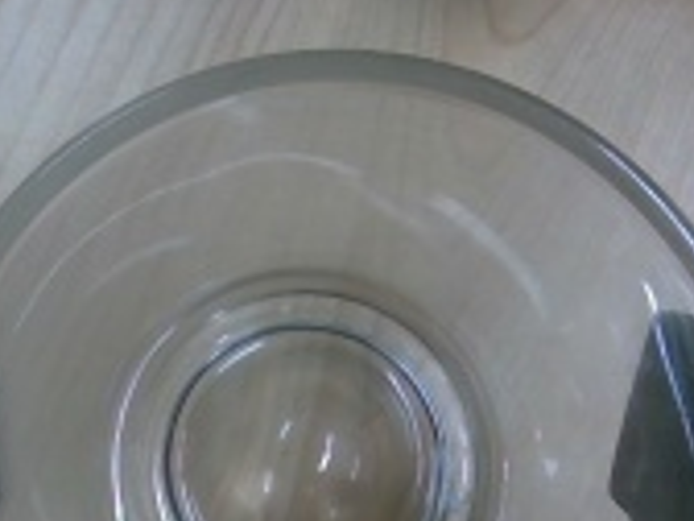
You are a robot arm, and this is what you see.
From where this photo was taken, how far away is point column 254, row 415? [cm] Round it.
15
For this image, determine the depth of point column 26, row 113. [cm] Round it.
17
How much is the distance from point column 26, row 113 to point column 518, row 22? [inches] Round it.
4
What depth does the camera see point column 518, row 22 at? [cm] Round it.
18
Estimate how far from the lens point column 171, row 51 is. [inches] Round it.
7
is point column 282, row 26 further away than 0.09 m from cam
yep
